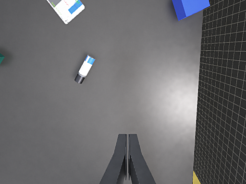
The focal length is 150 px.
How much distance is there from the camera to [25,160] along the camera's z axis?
420 mm

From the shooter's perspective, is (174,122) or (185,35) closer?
(185,35)

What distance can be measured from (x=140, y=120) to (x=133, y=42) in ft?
0.617

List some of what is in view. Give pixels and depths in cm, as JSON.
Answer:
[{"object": "cube", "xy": [188, 7], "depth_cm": 26.5}, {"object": "battery", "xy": [84, 69], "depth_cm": 32.5}]

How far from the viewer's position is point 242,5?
19.06 inches

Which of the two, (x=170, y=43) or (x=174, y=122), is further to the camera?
(x=174, y=122)

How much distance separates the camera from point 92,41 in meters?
0.326

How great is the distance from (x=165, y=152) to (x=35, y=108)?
13.99 inches

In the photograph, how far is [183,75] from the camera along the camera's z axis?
34.2 cm

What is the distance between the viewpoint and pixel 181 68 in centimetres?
33.8

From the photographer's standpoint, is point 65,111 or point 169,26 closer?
point 169,26

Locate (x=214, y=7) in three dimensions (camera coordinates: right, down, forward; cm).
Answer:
(39.0, -36.3, 63.3)

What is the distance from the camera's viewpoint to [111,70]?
34.2 cm

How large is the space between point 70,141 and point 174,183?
31.8cm

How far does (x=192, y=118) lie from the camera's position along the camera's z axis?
1.218ft

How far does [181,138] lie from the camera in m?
0.388

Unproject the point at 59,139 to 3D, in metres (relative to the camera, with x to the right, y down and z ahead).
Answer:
(-0.170, 0.128, 0.398)

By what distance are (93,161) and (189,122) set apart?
10.95 inches
